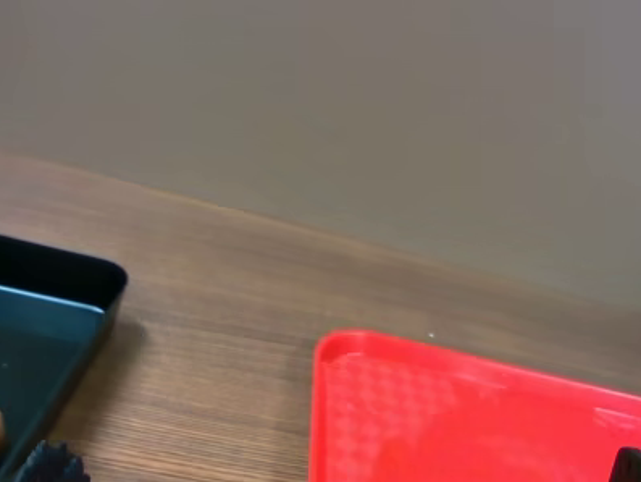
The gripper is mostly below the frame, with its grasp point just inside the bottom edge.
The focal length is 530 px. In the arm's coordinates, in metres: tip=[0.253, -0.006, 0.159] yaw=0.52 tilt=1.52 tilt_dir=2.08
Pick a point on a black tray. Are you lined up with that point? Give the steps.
Black tray: at (4, 301)
Spot straight below the gripper: below the picture
Error right in the picture ≈ -0.193 m
Error up in the picture ≈ 0.237 m
Picture right, in the arm's axes = (cos(yaw), sin(yaw)) = (cos(0.52), sin(0.52)) = (0.868, 0.497)
Picture up, in the arm's axes = (-sin(yaw), cos(yaw)) = (-0.497, 0.868)
Move = error right × picture right + error up × picture up = -0.193 × (0.868, 0.497) + 0.237 × (-0.497, 0.868) = (-0.285, 0.110) m
New position = tip + move = (0.253, -0.006) + (-0.285, 0.110) = (-0.032, 0.104) m
Distance to move = √((-0.285)² + 0.110²) = 0.305 m
Lined up (within 0.02 m)? 0.305 ≥ 0.02, so no
